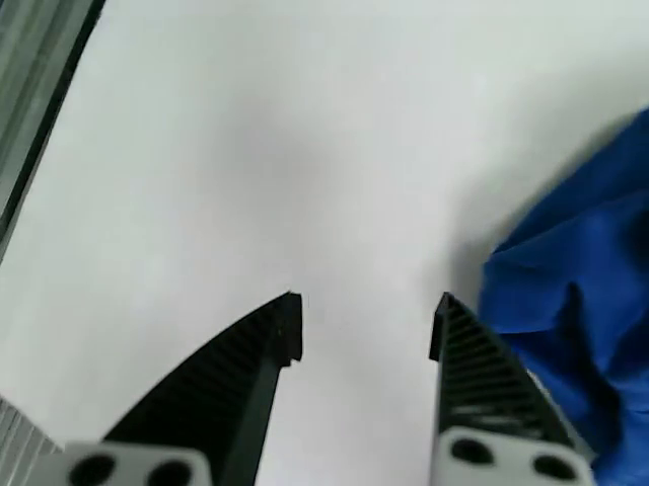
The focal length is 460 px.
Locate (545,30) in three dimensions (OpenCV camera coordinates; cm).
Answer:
(11.0, -10.6, 22.9)

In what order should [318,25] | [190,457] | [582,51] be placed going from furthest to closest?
[318,25], [582,51], [190,457]

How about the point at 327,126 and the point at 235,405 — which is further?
the point at 327,126

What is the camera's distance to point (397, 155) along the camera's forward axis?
24.8 cm

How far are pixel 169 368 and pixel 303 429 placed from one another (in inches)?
3.64

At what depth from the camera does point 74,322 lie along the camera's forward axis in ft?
1.006

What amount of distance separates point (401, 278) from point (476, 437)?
0.165 m

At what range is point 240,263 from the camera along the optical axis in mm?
272

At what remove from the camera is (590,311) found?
0.204 meters

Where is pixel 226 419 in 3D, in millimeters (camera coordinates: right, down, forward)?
(-18, 33, 86)

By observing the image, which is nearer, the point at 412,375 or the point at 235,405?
the point at 235,405

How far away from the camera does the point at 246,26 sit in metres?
0.286

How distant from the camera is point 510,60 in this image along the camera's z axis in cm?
23.4

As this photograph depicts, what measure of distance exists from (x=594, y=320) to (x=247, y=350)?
0.549 ft

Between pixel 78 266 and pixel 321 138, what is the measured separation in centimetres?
18.8

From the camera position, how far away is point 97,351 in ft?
0.978

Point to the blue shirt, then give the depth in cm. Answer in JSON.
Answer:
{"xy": [579, 324], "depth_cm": 21.1}

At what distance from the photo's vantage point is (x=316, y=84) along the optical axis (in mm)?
267
